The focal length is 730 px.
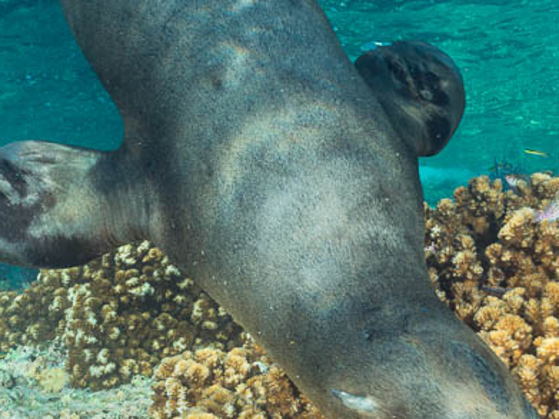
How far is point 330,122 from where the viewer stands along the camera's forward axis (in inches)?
155

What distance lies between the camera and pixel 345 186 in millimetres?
3679

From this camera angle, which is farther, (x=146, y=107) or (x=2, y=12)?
(x=2, y=12)

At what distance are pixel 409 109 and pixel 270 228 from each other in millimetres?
1718

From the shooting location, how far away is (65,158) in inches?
193

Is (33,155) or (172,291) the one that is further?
(172,291)

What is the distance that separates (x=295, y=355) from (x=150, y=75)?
2100 millimetres

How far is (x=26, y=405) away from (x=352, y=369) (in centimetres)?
388

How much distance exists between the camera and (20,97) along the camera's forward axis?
1215 inches

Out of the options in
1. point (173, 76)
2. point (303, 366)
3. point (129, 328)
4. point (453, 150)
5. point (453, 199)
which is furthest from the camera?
point (453, 150)

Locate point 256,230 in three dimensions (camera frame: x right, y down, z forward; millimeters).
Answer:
(-120, 111, 3650)

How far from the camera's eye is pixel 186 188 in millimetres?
4087

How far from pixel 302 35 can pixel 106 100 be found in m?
25.5

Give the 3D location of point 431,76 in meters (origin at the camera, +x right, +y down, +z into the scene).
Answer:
(1.02, -0.90, 5.10)

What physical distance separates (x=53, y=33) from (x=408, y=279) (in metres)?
22.0

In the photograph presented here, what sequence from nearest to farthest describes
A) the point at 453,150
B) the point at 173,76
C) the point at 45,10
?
the point at 173,76 → the point at 45,10 → the point at 453,150

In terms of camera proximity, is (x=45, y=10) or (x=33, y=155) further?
(x=45, y=10)

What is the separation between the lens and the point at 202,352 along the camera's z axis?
4839 millimetres

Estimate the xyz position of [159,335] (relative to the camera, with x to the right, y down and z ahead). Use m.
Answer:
(-1.05, 1.10, 6.27)

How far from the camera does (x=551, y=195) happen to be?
5.17 meters

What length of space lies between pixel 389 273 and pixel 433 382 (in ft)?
2.01

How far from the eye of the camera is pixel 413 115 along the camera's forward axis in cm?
485

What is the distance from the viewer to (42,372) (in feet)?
21.8
